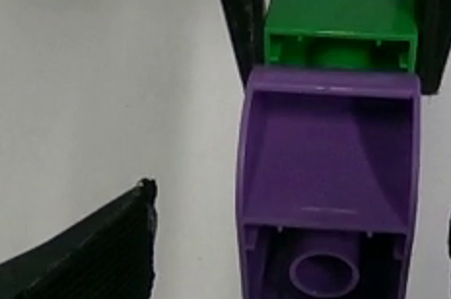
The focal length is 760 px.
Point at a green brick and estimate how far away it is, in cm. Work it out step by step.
Position in the image: (321, 28)
Opposite edges: (265, 25), (416, 32)
Apparent size = √((416 - 265)² + (32 - 25)²) = 151 px
Physical size ≈ 3.0 cm
Depth = focal length · physical size / apparent size = 760 · 3.0 / 151 = 15.1 cm
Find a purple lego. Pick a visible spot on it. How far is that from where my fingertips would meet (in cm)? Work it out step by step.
Where the fingertips would meet: pixel (299, 206), depth ≈ 14.9 cm
Purple lego: pixel (329, 138), depth ≈ 13.8 cm
Forward = object depth - fingertip depth = 13.8 - 14.9 = -1.1 cm
Right of the fingertips ≈ 0.6 cm
Down from the fingertips ≈ -1.3 cm
Straight-line distance = √(forward² + right² + down²) = √((-1.1)² + 0.6² + (-1.3)²) = 1.8 cm
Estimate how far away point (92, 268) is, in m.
0.112
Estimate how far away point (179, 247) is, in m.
0.414
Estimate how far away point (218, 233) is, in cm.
42.0
